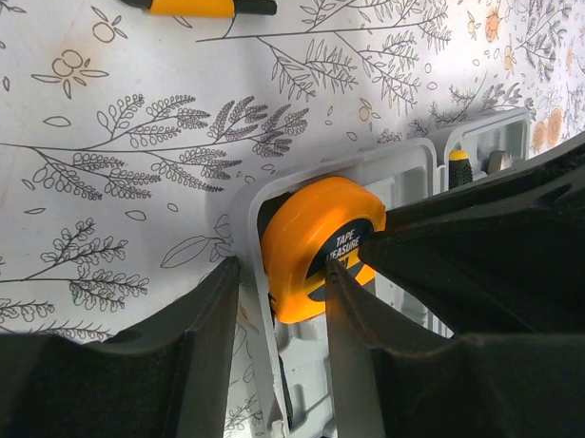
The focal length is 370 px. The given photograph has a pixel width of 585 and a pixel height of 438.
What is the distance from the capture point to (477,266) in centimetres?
12.2

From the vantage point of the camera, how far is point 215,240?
148mm

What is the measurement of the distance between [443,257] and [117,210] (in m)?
0.113

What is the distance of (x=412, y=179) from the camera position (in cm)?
19.6

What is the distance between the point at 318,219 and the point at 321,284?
1.19 inches

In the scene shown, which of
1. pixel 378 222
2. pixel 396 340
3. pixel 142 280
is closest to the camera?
pixel 396 340

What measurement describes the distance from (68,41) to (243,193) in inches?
2.89

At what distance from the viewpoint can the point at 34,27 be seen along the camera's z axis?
0.100 meters

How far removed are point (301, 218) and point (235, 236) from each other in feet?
0.096

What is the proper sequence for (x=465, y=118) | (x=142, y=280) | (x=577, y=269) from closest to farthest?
(x=577, y=269), (x=142, y=280), (x=465, y=118)

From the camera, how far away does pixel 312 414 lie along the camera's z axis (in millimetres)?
190

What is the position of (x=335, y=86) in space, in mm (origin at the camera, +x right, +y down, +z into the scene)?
(20, -62, 174)

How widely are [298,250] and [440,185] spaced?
11.4cm

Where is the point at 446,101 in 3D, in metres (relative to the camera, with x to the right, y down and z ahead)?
(0.099, -0.076, 0.237)

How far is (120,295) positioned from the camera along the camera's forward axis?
128 mm

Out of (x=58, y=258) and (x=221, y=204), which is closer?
(x=58, y=258)

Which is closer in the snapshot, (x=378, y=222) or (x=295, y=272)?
(x=295, y=272)

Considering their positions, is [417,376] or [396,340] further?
[396,340]

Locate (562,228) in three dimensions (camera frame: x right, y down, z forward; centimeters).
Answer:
(7.0, 0.2, 9.6)

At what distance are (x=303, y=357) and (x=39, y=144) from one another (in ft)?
0.449

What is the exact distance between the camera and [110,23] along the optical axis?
111mm

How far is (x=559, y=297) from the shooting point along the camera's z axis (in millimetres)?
108

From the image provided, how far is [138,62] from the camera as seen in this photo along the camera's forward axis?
0.118 m
